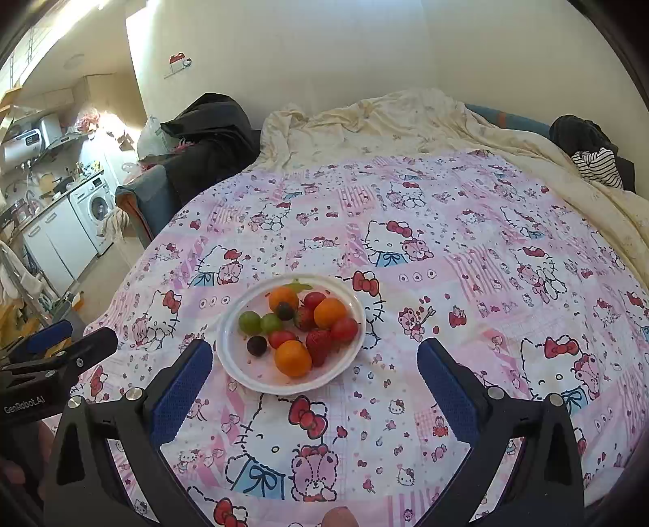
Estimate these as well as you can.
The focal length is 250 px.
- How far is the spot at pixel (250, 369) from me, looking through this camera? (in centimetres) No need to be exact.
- 29 cm.
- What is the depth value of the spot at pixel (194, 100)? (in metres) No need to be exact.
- 1.23 m.
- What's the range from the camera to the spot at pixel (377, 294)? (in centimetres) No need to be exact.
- 34 cm.
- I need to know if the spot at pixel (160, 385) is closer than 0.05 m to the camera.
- Nope.
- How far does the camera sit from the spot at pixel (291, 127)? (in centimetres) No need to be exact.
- 129 cm.
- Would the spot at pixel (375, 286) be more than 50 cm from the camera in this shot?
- Nope.
